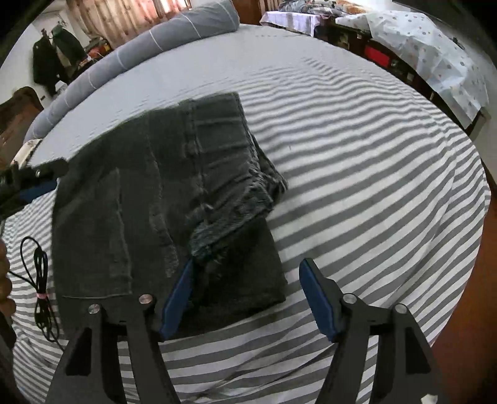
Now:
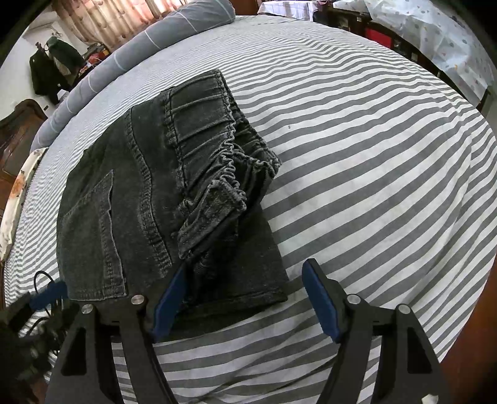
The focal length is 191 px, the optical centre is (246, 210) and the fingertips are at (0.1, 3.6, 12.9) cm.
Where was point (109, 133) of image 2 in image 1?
[117, 133]
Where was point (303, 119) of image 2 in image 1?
[303, 141]
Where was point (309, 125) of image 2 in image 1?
[308, 147]
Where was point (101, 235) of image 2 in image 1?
[109, 234]
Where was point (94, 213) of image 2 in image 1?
[101, 212]
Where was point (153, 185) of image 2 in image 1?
[164, 189]
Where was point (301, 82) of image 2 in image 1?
[302, 104]
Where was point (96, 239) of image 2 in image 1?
[102, 238]
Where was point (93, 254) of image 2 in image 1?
[97, 252]
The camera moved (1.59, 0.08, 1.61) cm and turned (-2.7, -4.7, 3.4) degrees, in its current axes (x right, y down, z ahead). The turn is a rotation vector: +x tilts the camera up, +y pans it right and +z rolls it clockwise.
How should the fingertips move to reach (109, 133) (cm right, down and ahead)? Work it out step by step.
In image 1: (117, 133)
Lens distortion: too large to triangulate
Depth by eye ~ 14.6 cm
Right of the camera ~ -14.0 cm
Down from the camera ~ -7.9 cm
Offset = (right, down, depth) - fingertips = (-14.0, -7.9, 14.6) - (0.1, 3.6, 12.9) = (-14.1, -11.5, 1.7) cm
Between the fingers? no
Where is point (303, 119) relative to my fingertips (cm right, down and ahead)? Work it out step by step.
In image 1: (303, 141)
Lens distortion: too large to triangulate
Depth by eye ~ 15.6 cm
Right of the camera ~ 5.3 cm
Down from the camera ~ -8.4 cm
Offset = (right, down, depth) - fingertips = (5.3, -8.4, 15.6) - (0.1, 3.6, 12.9) = (5.2, -12.0, 2.7) cm
Between the fingers? no
